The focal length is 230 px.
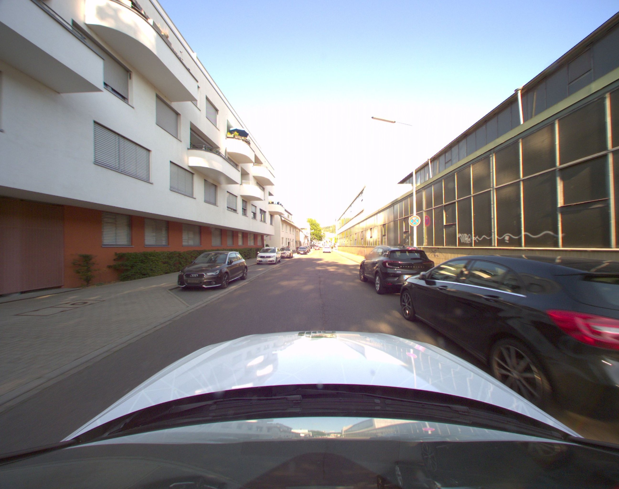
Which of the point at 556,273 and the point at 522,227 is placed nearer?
the point at 556,273

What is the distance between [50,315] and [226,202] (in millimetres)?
14505

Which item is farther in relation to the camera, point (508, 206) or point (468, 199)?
point (468, 199)

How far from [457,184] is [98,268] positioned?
15619mm

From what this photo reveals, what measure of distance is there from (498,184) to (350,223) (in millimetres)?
33030

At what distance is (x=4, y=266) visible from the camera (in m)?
7.10

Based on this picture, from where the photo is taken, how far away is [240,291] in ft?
27.4

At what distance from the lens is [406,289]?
503 centimetres

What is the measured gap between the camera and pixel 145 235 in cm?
1268

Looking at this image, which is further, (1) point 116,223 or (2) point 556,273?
(1) point 116,223

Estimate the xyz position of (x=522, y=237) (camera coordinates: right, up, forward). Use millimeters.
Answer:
(5868, 155, 6526)

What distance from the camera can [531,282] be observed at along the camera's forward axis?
87.3 inches

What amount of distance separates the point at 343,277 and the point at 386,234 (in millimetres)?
9798

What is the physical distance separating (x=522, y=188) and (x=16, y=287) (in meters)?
15.7

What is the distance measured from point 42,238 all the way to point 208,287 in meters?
5.89

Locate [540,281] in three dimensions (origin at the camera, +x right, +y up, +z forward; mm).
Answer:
(2107, -355, 2151)

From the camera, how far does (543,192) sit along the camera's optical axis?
594 cm

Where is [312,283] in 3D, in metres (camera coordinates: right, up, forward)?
(-0.04, -1.61, 9.43)

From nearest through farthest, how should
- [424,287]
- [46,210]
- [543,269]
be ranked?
1. [543,269]
2. [424,287]
3. [46,210]

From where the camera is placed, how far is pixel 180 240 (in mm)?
15404

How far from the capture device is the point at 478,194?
27.2 feet

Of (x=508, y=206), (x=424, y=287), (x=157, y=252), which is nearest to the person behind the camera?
(x=424, y=287)

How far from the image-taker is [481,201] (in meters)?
8.21
